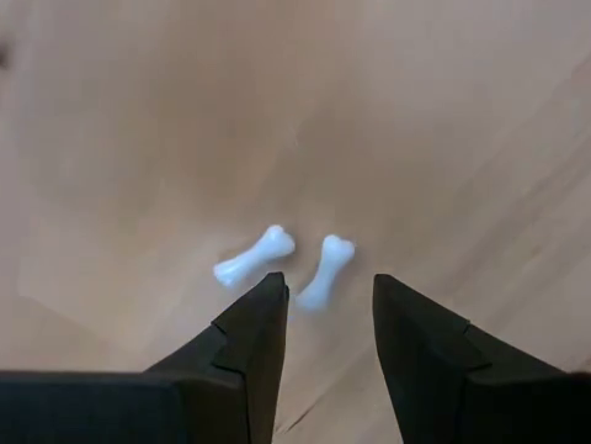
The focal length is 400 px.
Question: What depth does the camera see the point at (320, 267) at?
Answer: Estimated at 0.117 m.

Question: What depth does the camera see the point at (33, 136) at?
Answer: Estimated at 0.103 m.

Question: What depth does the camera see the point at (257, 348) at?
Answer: Estimated at 0.065 m.

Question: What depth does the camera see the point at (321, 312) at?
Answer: Estimated at 0.123 m.

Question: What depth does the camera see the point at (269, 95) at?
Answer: Estimated at 0.100 m.

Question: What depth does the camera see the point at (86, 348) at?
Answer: Estimated at 0.129 m.

